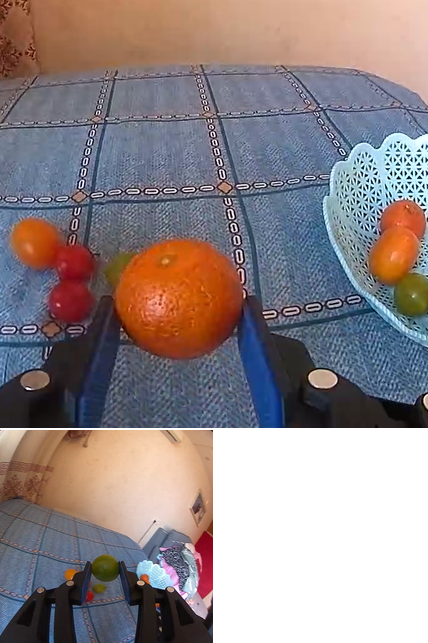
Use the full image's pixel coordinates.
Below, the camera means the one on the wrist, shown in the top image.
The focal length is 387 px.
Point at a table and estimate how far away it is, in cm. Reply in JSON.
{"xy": [179, 127], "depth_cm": 40.7}
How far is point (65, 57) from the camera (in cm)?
109.3
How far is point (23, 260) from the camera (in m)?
0.260
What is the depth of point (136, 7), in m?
0.996
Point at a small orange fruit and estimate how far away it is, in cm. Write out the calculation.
Position in the image: (33, 242)
Opposite edges: (24, 265), (47, 220)
Size in the image = √((47 - 24)² + (265 - 220)²) = 51 px
Real size ≈ 3.6 cm
Distance = focal length × real size / size in the image = 387 × 3.6 / 51 = 27.3 cm
